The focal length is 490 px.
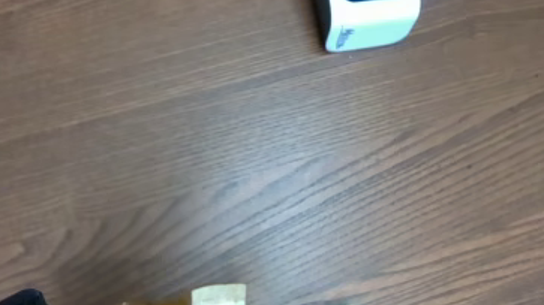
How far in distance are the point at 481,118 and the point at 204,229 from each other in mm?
305

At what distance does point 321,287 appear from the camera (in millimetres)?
446

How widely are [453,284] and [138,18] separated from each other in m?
0.40

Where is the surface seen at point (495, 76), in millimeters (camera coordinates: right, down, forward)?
(241, -82, 510)

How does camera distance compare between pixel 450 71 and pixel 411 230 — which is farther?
pixel 450 71

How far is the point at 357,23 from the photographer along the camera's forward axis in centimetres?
44.5

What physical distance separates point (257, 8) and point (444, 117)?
0.22 m

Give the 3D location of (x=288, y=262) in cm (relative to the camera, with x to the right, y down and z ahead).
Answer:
(1.6, 10.1, 44.7)

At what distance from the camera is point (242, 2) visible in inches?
19.44

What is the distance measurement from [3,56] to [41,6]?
2.29 inches

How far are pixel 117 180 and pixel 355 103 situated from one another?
9.37 inches

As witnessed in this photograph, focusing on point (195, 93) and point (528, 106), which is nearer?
point (195, 93)

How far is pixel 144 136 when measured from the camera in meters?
0.46

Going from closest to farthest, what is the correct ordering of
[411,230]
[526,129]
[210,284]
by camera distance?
[210,284]
[411,230]
[526,129]

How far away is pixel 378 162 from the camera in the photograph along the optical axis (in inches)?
18.75

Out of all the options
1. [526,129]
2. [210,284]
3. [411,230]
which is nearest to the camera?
[210,284]

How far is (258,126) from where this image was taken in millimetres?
470

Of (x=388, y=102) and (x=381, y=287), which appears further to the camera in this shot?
(x=388, y=102)

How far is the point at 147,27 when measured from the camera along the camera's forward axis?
477 millimetres

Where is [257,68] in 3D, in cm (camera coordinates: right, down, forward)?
(-1.4, -8.4, 48.1)

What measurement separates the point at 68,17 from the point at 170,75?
0.11m

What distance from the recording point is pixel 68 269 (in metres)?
0.43

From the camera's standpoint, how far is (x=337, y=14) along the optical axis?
17.20 inches
